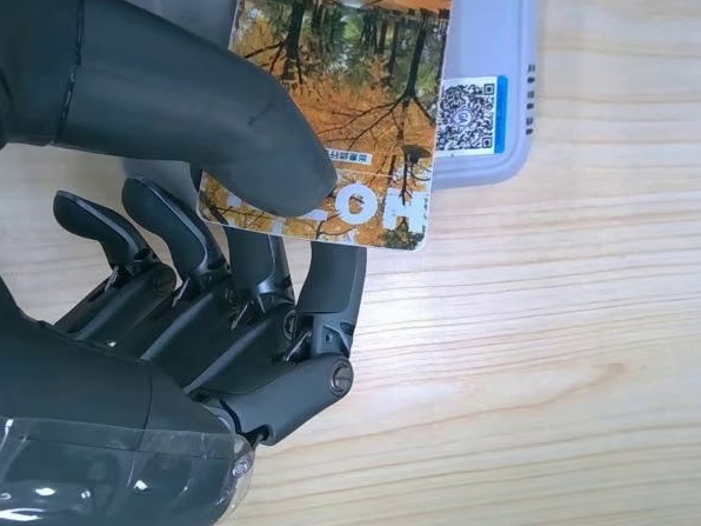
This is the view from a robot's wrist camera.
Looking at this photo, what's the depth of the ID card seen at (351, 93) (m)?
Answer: about 0.131 metres
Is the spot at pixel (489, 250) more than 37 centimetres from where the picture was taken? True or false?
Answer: false
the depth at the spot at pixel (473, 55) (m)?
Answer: about 0.174 metres
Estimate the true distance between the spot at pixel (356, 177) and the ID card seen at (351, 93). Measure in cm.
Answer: about 2.1 centimetres
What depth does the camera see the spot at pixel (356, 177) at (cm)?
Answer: about 13.1 centimetres
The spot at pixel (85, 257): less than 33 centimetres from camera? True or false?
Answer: true
